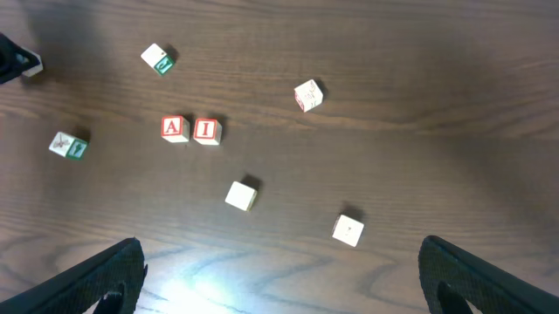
Input: Distance of the large pale cube at x=348, y=227 from the lens?
Output: Its depth is about 0.356 m.
Input: Measure the sideways offset of the large pale cube at x=348, y=227 from the jaws.
Output: About 0.088 m to the right, I think.
